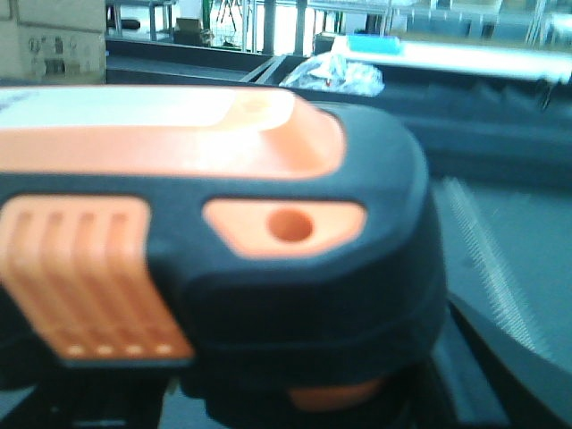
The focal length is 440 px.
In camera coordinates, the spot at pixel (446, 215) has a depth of 22.6 inches.
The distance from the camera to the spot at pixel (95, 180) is 2.6 inches.
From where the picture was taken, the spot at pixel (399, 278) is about 2.4 inches away.
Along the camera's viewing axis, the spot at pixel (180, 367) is 2.6 inches out.
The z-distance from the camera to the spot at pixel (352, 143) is 2.9 inches.
